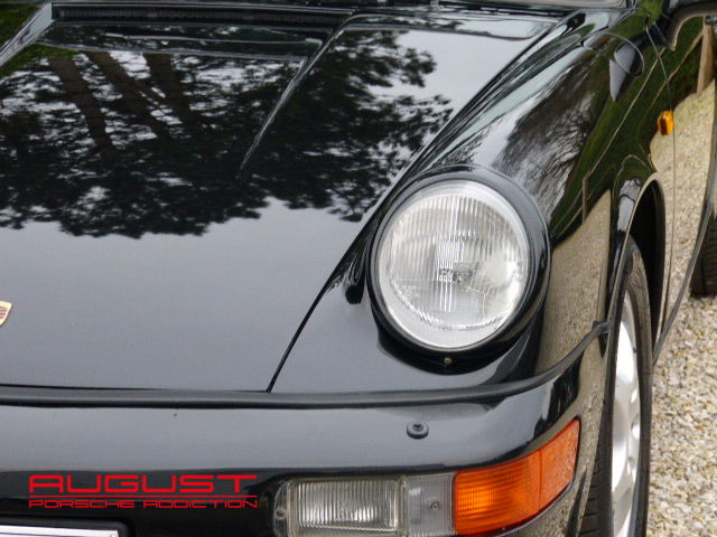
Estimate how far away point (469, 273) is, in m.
3.078
